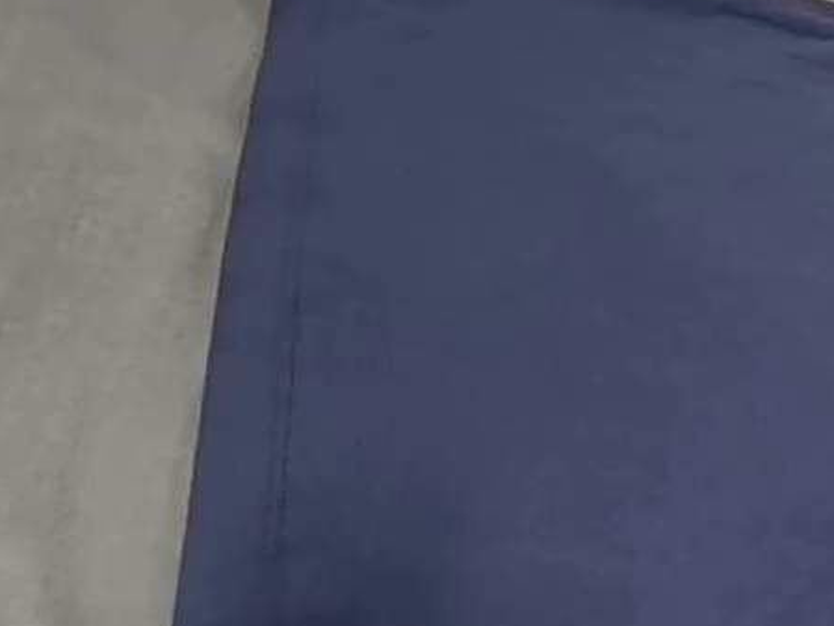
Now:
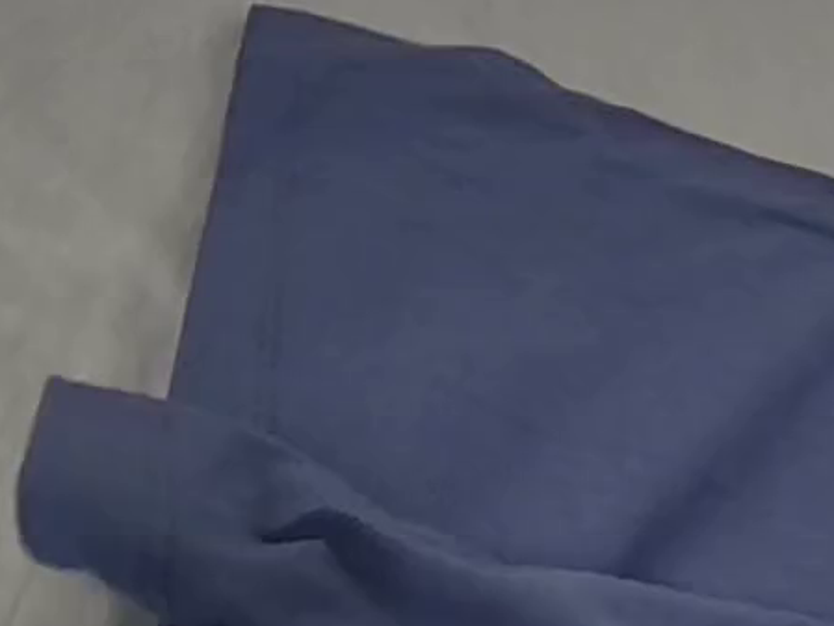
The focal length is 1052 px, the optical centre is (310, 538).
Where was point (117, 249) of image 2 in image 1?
[185, 128]
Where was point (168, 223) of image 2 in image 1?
[223, 107]
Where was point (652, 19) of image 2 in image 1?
out of view
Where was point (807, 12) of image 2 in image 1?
out of view
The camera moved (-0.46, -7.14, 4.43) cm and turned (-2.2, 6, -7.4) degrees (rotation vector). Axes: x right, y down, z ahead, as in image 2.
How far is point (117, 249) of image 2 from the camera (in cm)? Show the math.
Same point in image 1: (185, 128)
Lens distortion: too large to triangulate
Depth ≈ 25.2 cm
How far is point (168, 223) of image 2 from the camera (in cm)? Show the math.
Same point in image 1: (223, 107)
Lens distortion: too large to triangulate
Depth ≈ 26.0 cm
